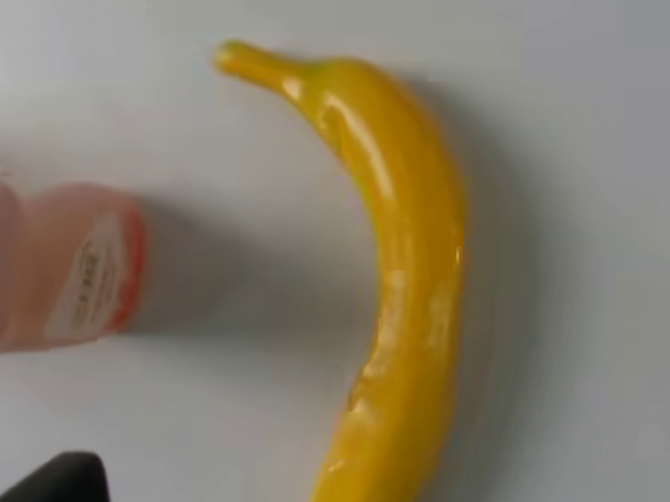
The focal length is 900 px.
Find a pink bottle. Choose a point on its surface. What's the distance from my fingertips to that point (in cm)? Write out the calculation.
Where the fingertips would meet: pixel (449, 471), depth ~ 12.0 cm
Pink bottle: pixel (49, 265), depth ~ 26.3 cm
Forward = object depth - fingertip depth = 26.3 - 12.0 = 14.3 cm
Right of the fingertips ~ -11.3 cm
Down from the fingertips ~ -2.5 cm
Distance = sqrt(forward**2 + right**2 + down**2) = sqrt(14.3**2 + (-11.3)**2 + (-2.5)**2) = 18.4 cm
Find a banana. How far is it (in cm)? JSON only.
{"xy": [377, 129], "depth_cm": 30.3}
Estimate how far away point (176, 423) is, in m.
0.345
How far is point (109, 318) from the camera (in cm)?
30.5
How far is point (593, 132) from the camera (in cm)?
33.2
